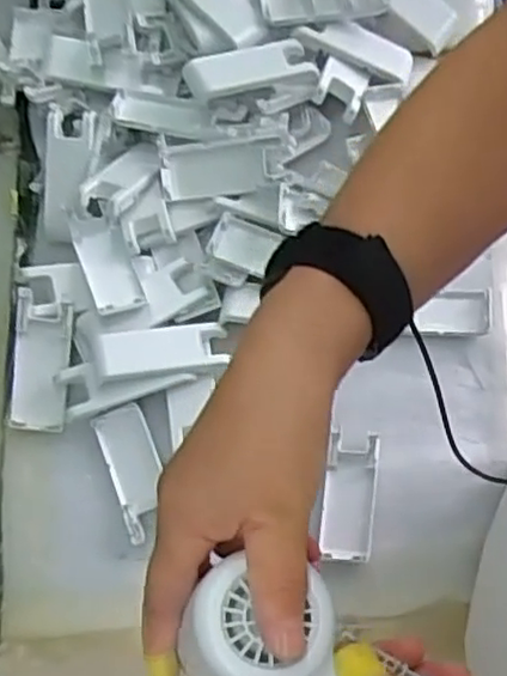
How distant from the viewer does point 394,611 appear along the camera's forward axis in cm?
53.8

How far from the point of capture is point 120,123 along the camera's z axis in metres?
0.676

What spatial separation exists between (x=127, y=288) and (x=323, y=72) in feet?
0.796

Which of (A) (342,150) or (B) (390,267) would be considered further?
(A) (342,150)

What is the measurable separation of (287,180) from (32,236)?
0.733 ft

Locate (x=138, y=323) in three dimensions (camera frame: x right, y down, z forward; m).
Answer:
(-0.084, -0.006, 0.610)

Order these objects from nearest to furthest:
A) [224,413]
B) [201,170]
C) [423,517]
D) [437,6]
[224,413] → [423,517] → [201,170] → [437,6]

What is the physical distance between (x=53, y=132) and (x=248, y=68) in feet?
0.531

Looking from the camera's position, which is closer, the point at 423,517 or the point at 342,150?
the point at 423,517

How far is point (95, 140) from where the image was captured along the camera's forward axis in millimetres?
677

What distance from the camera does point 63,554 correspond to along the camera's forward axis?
57.3cm

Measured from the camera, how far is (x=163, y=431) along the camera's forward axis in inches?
23.83

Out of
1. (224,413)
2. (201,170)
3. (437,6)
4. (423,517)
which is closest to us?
(224,413)

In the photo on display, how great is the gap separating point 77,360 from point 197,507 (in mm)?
343

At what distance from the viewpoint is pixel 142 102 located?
687 mm

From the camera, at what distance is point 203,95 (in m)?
0.663

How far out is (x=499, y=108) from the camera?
35.7 centimetres

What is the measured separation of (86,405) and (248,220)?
193 millimetres

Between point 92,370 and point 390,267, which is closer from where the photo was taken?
point 390,267

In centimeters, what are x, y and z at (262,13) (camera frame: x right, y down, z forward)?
(1.2, -25.2, 68.7)

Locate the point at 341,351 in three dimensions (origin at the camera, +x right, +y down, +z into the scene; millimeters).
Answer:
(36, 7, 313)

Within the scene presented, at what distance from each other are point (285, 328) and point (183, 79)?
0.421 meters

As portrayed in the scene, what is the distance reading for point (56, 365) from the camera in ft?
1.997
